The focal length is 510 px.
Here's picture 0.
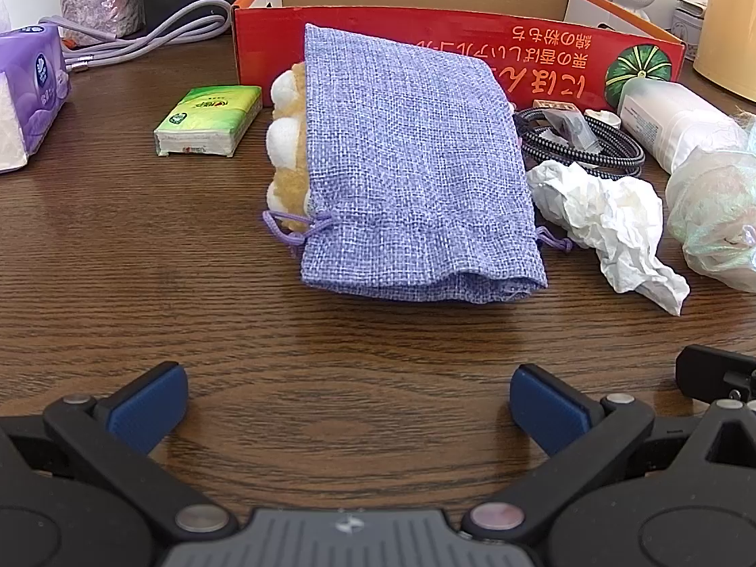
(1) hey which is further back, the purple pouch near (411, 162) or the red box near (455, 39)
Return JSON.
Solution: {"value": "red box"}
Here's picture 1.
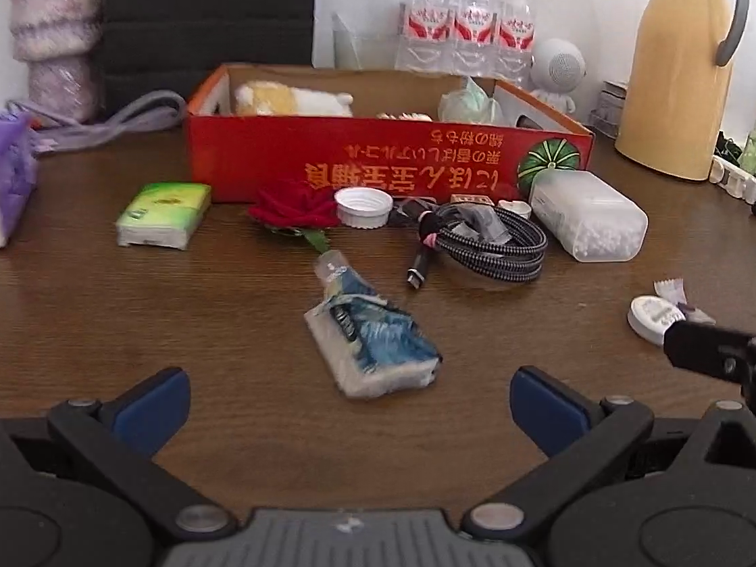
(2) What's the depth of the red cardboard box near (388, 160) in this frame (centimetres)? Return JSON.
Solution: {"value_cm": 37.1}
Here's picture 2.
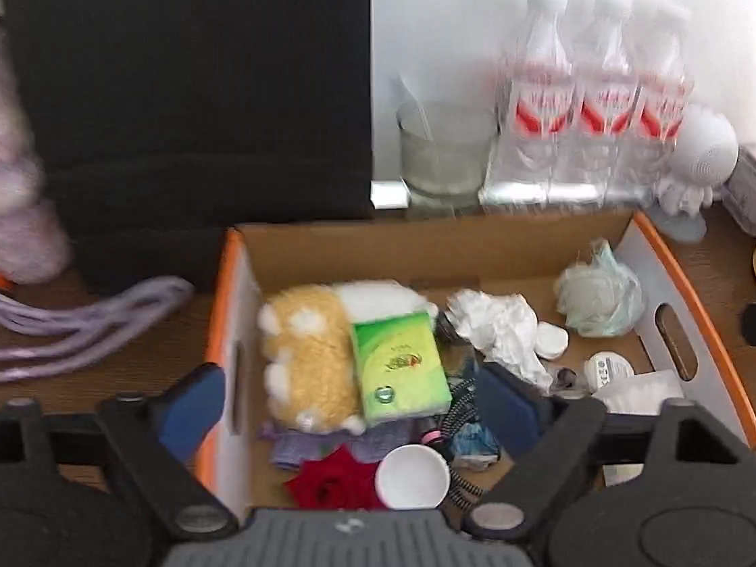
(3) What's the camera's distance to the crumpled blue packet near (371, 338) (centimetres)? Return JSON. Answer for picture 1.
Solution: {"value_cm": 22.3}
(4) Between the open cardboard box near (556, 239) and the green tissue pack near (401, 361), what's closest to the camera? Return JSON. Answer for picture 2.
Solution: {"value": "green tissue pack"}
